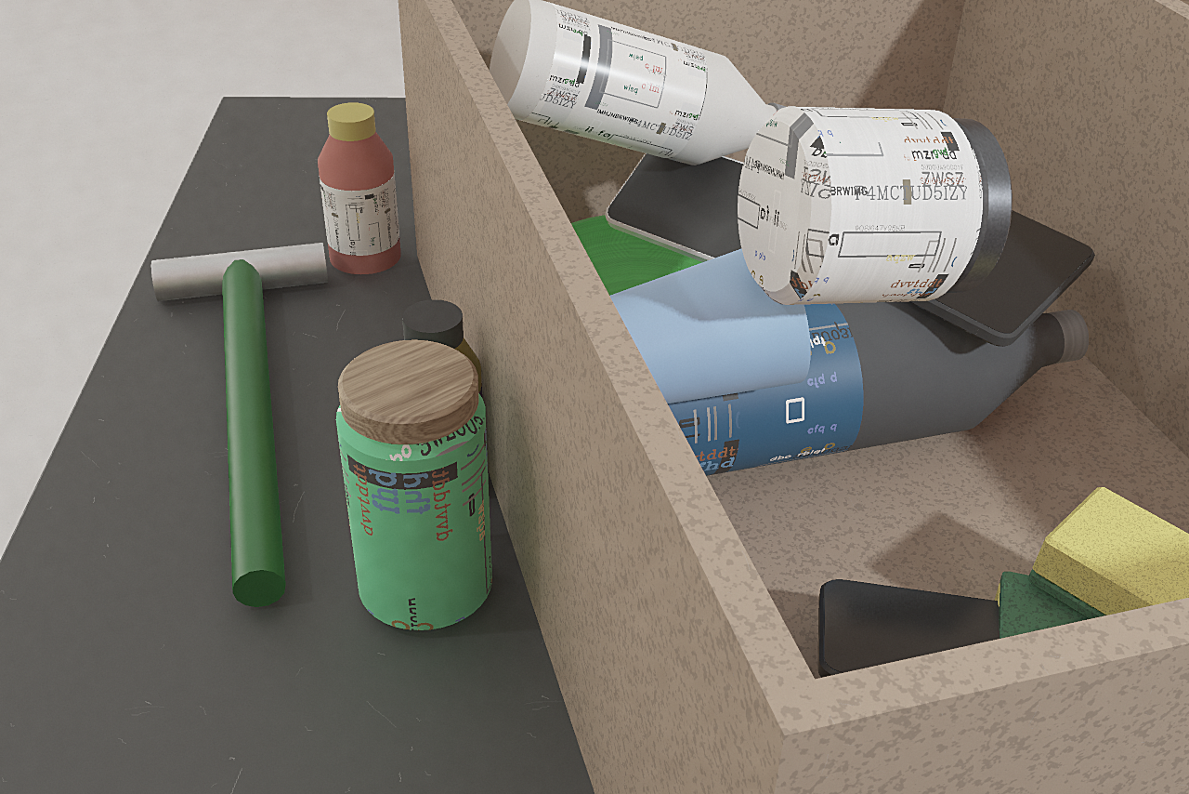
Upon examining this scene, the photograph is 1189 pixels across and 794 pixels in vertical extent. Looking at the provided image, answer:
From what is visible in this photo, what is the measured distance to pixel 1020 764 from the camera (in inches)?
13.03

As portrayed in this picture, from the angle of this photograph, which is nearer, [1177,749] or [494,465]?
[1177,749]

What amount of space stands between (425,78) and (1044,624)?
43.1 centimetres

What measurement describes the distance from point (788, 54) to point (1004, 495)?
34.2 centimetres

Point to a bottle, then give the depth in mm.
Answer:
(622,85), 690 mm

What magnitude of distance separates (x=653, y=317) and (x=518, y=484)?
0.105 metres

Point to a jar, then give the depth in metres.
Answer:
(416, 483), 0.544 metres

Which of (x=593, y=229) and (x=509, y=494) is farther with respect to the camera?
(x=593, y=229)

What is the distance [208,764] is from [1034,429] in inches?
19.11

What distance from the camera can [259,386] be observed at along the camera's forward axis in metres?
0.722

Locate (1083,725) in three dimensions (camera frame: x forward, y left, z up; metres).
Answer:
(0.328, -0.127, -0.085)

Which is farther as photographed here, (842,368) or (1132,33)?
(1132,33)

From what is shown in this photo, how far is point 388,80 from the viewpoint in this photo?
3.063 meters

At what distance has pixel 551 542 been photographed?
547 mm

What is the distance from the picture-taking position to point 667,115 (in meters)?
0.706

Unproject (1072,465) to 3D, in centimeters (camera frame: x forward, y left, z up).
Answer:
(71.2, -26.9, -3.8)

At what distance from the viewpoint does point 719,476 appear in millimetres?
698

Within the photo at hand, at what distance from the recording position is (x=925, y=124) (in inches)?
21.13

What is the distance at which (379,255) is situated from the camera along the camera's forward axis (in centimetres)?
85.8
